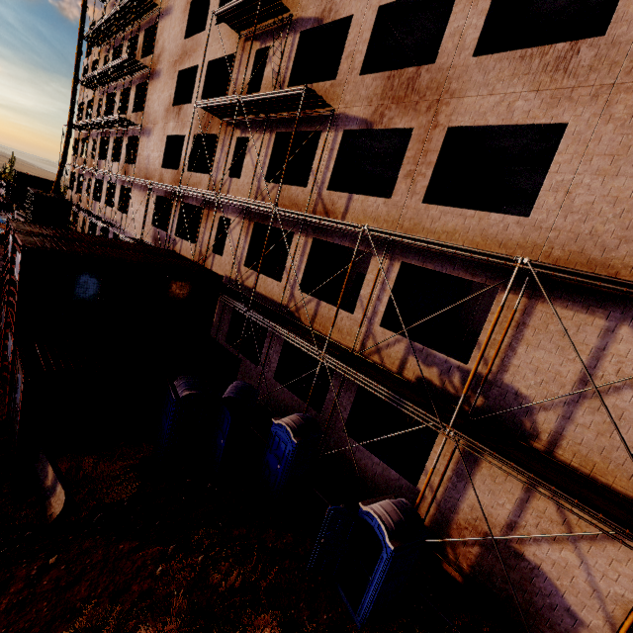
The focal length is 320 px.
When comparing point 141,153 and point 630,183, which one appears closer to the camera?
point 630,183

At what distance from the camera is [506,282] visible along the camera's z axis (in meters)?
8.04

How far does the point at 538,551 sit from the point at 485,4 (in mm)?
14066

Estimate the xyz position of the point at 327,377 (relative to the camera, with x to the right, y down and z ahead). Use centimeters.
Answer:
(66, 354, 1841)

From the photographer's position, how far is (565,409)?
720cm

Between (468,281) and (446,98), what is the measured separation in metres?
9.08

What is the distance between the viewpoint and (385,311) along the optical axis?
10336 millimetres

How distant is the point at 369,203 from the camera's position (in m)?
10.8

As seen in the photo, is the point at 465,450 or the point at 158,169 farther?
the point at 158,169

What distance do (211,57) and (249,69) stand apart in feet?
14.8

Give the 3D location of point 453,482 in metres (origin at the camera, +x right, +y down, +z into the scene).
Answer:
(3.77, 4.56, 8.72)

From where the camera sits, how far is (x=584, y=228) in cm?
709

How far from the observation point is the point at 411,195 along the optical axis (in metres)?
9.80

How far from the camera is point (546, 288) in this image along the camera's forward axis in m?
7.50

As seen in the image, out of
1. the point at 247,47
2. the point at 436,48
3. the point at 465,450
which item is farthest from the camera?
the point at 247,47

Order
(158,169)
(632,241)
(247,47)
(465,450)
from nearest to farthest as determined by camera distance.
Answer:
(632,241) < (465,450) < (247,47) < (158,169)

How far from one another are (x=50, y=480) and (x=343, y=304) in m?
15.7

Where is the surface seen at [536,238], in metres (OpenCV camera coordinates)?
(5.33, -1.88, 7.66)

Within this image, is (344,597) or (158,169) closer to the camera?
(344,597)

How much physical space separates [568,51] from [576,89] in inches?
38.4

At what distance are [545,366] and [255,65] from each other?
17862 mm

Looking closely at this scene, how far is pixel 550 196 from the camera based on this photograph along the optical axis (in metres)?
7.52

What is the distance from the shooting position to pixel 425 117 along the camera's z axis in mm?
9602
